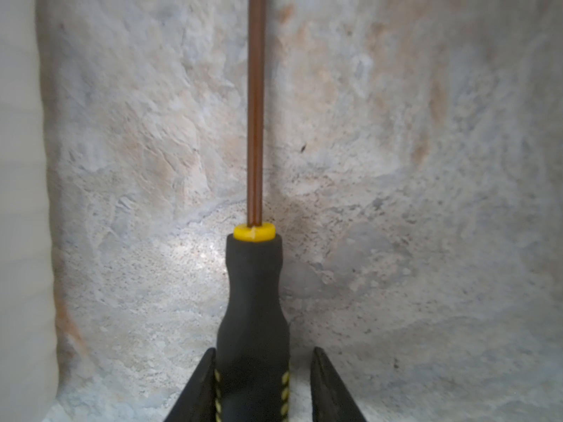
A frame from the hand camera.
Prompt: From the camera's point of view, is pixel (1, 318) more than 50 mm away?
Response: yes

Prompt: Pixel (361, 65) and pixel (1, 318): distance?
Response: 142 mm

Prompt: From this vantage point, how far off is pixel (204, 100)?
Response: 79 mm

